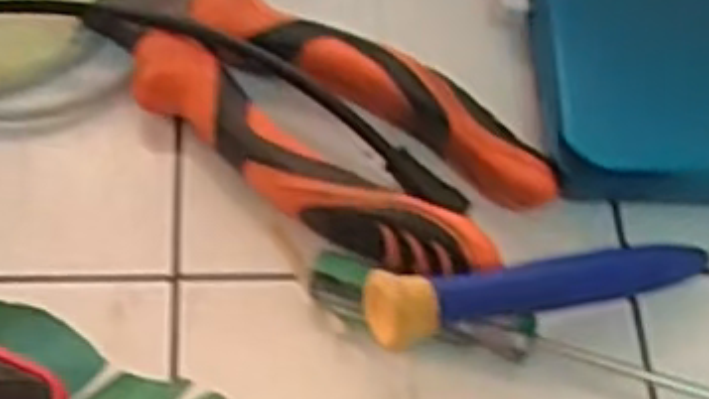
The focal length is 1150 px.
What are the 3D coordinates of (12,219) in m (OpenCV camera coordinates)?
(-0.085, 0.005, 0.281)

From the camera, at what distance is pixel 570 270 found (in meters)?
0.27

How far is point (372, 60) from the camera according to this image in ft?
0.98

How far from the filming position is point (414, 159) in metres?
0.29

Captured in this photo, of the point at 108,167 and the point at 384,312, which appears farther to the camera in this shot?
the point at 108,167

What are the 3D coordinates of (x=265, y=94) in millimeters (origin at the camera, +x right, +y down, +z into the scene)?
(-23, -27, 291)

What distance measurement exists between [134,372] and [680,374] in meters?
0.13

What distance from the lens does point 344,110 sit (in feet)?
0.96

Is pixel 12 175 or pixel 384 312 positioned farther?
pixel 12 175

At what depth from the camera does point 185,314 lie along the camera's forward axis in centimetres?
27.5

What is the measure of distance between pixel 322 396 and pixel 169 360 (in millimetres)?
37

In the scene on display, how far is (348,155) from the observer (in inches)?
11.42

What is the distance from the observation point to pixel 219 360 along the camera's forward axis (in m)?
0.27

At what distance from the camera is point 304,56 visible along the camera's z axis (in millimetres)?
299

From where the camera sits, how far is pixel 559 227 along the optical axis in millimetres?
294

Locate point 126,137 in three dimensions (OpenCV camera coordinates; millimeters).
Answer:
(-59, -16, 297)

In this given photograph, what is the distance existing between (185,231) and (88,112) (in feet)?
0.14

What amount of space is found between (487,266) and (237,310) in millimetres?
61

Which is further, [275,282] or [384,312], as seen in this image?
[275,282]

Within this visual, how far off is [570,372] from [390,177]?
6.4 cm
